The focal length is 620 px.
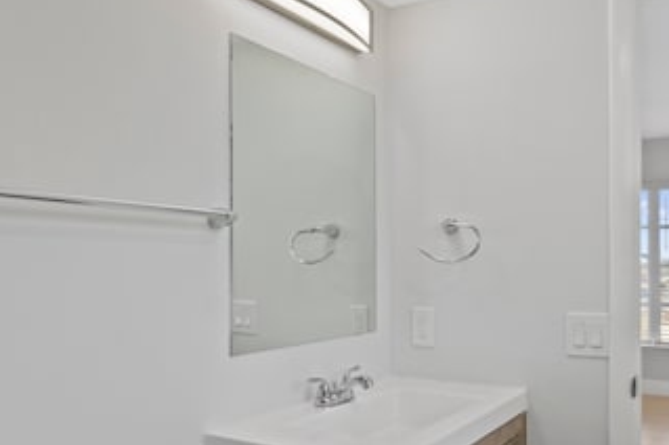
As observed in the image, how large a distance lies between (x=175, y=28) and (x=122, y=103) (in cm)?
25

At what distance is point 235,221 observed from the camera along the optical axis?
1658 mm

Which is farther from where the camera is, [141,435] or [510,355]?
[510,355]

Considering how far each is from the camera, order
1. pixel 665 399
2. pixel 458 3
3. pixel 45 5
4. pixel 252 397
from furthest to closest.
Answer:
pixel 665 399 → pixel 458 3 → pixel 252 397 → pixel 45 5

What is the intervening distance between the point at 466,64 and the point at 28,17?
130 centimetres

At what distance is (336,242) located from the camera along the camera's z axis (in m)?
2.03

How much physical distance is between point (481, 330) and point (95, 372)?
1.18 metres

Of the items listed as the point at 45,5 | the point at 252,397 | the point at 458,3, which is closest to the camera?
the point at 45,5

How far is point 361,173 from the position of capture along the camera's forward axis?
2.14m

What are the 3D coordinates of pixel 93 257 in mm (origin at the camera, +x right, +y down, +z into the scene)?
(-474, 75, 1347)

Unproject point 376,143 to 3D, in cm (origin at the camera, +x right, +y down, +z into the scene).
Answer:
(16, -27, 221)

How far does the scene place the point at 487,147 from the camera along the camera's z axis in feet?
6.63

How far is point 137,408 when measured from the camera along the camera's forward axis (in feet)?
4.59

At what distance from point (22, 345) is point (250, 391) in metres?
0.61

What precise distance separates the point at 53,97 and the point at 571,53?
1.42 m

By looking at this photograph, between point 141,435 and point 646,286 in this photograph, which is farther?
point 646,286

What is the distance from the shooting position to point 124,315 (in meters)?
1.39

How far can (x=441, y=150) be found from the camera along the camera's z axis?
6.97 ft

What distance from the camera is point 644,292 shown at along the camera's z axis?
531 cm

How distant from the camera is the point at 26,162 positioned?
1.26m

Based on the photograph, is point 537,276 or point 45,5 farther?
point 537,276

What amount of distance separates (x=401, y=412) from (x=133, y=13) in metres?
1.33

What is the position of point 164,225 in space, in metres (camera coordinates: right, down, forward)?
(-0.37, 0.01, 1.49)
